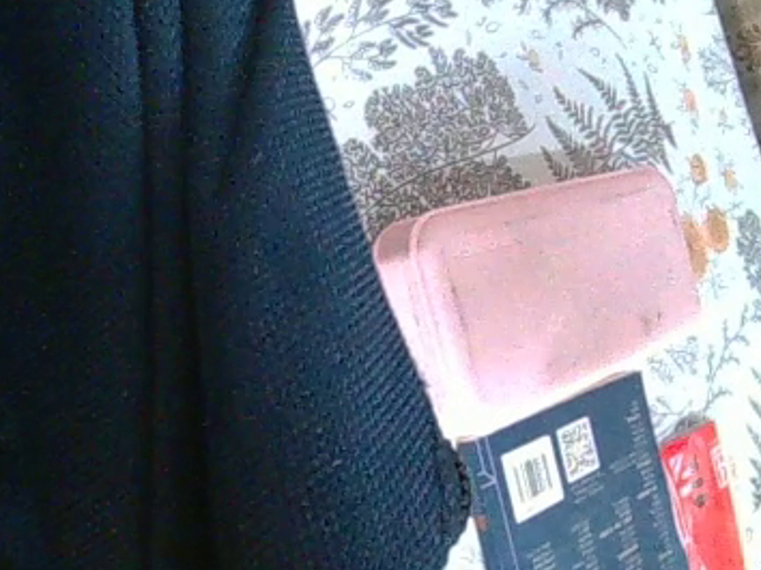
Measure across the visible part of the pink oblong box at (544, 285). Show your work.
Physical size ≈ 8.8 cm
Edge pixels: (514, 195), (579, 391)
Size in pixels = sqrt((579 - 514)^2 + (391 - 195)^2) = 206 px
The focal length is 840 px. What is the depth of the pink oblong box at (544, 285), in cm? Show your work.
Depth = focal length * physical size / size in pixels = 840 * 8.8 / 206 = 35.9 cm
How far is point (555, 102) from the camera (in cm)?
42.9
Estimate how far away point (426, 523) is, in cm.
7.1
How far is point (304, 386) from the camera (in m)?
0.073
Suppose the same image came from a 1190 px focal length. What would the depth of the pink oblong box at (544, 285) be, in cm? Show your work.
Depth = focal length * physical size / size in pixels = 1190 * 8.8 / 206 = 50.8 cm
